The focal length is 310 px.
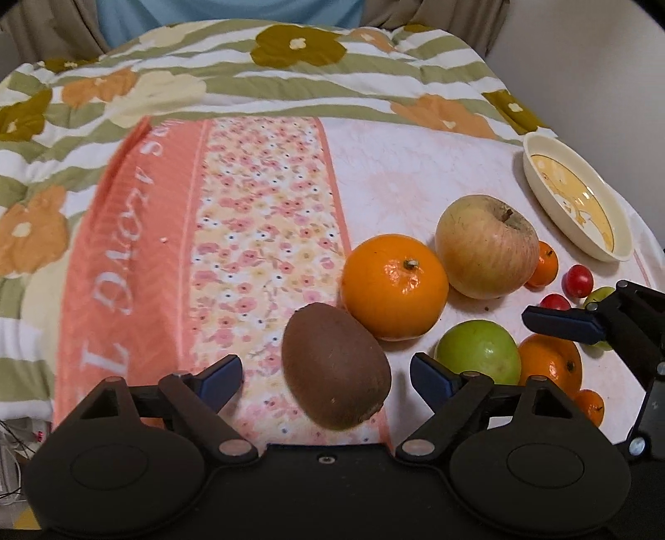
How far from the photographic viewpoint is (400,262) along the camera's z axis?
153 mm

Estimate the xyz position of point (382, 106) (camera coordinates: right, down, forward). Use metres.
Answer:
(0.124, -0.411, 0.600)

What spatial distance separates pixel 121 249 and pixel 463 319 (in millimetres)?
226

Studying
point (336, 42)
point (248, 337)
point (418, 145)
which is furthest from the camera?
point (336, 42)

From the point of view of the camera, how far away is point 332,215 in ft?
0.723

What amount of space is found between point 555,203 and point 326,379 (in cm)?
27.2

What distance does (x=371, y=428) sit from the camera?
0.521ft

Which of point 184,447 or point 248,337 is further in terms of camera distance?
point 248,337

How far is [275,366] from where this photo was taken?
168 mm

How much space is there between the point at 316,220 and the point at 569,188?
1.132 feet

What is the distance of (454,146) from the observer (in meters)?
0.287

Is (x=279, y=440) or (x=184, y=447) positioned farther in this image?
(x=279, y=440)

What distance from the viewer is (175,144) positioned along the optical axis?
229mm

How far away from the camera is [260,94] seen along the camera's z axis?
57.4cm

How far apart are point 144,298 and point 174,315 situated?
2.1 cm

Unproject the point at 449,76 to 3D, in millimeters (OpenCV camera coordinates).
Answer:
(349, -608, 681)

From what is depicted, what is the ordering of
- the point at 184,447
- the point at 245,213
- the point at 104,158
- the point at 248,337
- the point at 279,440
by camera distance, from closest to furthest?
the point at 184,447 < the point at 279,440 < the point at 248,337 < the point at 245,213 < the point at 104,158

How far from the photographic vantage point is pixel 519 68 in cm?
87.2

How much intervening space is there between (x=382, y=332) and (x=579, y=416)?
10.9 centimetres

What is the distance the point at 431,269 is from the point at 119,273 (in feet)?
0.570

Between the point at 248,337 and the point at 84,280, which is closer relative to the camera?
the point at 84,280

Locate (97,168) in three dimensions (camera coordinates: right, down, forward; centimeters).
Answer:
(-47.2, -24.6, 46.8)

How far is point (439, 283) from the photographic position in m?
0.158
